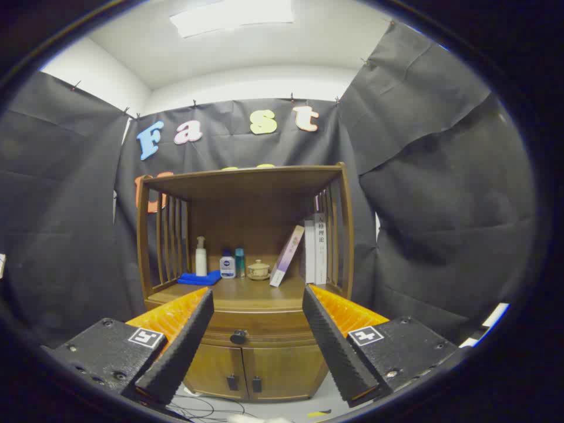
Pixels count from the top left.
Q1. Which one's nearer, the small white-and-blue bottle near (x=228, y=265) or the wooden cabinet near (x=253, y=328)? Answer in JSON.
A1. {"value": "wooden cabinet"}

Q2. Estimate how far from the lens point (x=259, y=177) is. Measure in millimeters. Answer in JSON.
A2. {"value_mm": 501}

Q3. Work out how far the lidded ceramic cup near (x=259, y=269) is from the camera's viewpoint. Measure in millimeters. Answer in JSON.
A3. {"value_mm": 675}

